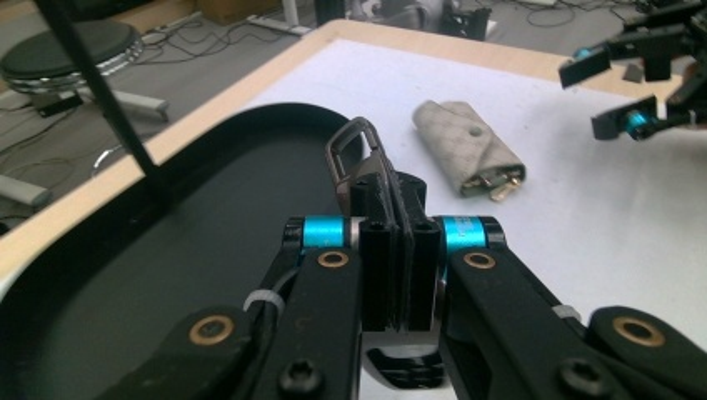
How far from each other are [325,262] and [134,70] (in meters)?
2.277

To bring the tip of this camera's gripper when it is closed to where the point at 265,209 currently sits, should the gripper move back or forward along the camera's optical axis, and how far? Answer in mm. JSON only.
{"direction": "forward", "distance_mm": 189}

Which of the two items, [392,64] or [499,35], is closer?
[392,64]

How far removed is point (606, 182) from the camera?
0.305 metres

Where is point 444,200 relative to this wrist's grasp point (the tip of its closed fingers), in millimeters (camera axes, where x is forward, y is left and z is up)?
(186, -65, 7)

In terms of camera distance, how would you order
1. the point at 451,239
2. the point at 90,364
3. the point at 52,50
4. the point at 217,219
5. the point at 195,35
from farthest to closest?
the point at 195,35, the point at 52,50, the point at 217,219, the point at 90,364, the point at 451,239

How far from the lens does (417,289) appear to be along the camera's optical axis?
3.38 inches

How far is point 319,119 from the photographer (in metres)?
0.358

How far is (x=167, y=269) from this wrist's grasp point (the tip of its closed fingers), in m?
0.218

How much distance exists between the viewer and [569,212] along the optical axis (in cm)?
28.4

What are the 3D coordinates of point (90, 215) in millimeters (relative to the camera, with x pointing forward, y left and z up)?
(268, 196, -12)

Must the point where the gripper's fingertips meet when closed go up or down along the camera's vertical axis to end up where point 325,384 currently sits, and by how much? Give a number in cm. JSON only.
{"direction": "down", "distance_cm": 1.7}

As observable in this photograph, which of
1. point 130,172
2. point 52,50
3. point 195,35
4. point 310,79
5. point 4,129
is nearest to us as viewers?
point 130,172

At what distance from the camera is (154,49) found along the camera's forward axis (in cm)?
208.9

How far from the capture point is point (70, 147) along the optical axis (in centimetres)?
145.6

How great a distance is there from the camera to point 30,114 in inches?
65.10

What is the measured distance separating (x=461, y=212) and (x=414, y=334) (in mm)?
214

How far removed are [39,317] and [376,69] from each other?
0.407 meters

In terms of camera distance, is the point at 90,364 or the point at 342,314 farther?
the point at 90,364

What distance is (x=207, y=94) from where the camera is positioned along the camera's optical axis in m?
1.695

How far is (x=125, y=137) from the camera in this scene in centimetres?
25.6

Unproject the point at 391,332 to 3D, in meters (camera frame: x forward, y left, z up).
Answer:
(0.090, -0.009, -0.033)

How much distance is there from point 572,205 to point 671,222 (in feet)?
0.224

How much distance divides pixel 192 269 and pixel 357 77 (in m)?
0.298

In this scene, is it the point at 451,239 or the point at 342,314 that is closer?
the point at 342,314

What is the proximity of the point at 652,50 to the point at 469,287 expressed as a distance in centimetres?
31.8

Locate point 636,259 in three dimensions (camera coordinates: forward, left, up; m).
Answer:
(0.252, -0.199, -0.042)
